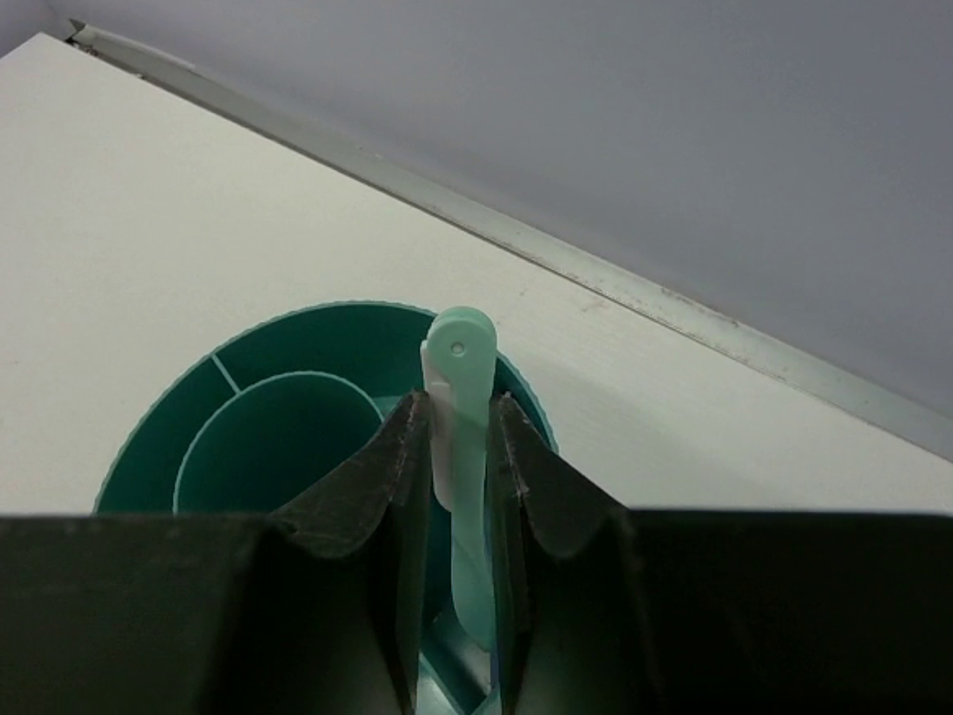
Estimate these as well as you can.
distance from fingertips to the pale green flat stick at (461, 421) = 0.4 centimetres
